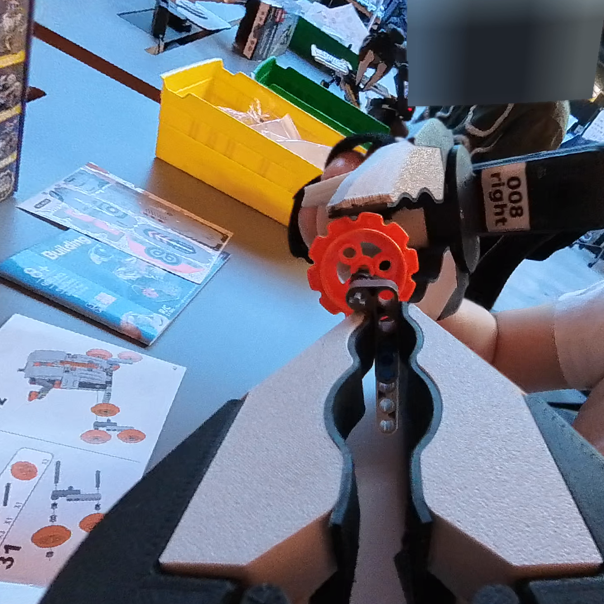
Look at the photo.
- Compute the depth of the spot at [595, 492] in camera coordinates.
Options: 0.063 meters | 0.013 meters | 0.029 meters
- 0.063 meters
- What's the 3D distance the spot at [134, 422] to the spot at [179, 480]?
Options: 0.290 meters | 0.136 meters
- 0.290 meters
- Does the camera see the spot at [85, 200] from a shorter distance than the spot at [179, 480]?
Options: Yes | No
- No
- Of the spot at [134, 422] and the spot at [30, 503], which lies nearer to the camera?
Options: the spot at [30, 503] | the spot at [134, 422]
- the spot at [30, 503]
